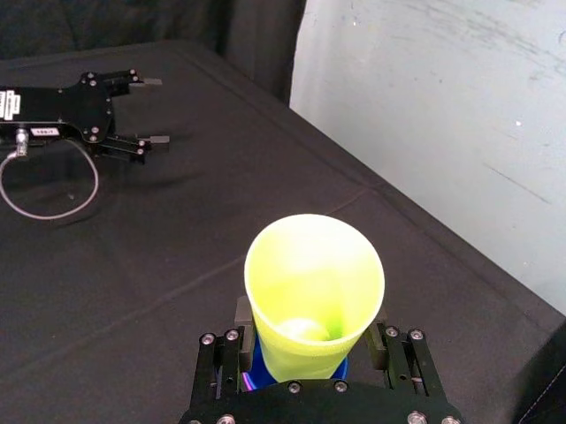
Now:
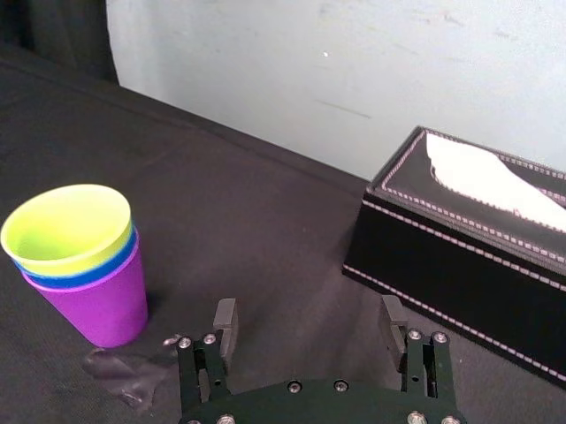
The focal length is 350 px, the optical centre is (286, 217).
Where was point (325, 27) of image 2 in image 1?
[528, 95]
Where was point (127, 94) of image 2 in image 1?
[304, 126]
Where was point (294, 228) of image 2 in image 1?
[461, 345]
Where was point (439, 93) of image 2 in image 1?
out of view
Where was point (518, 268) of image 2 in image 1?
out of view
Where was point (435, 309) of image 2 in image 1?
out of view
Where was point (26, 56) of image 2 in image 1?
[221, 66]
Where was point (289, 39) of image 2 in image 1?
[479, 96]
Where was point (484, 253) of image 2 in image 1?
out of view
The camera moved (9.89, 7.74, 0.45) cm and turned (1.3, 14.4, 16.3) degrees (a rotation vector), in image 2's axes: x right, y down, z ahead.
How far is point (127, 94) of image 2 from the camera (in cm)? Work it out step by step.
Same point in image 1: (304, 126)
Lens distortion: small
Corrected for the turn = (304, 126) rotated by (-1.3, -14.4, -16.3) degrees = (190, 143)
Disparity in x = 190 − 127 = 63 px
Pixels from centre = 190 − 286 = -96 px
Depth = (focal length × move right − pixels from centre × move ahead) / disparity = (350 × 9.89 − (-96) × 0.45) / 63 = (3461.5 − (-43.2)) / 63 = 3504.7 / 63 = 55.6 cm
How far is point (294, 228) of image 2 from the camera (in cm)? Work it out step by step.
Same point in image 1: (461, 345)
Lens distortion: small
Corrected for the turn = (461, 345) rotated by (-1.3, -14.4, -16.3) degrees = (390, 303)
Disparity in x = 390 − 294 = 96 px
Pixels from centre = 390 − 286 = 104 px
Depth = (focal length × move right − pixels from centre × move ahead) / disparity = (350 × 9.89 − 104 × 0.45) / 96 = (3461.5 − 46.8) / 96 = 3414.7 / 96 = 35.6 cm
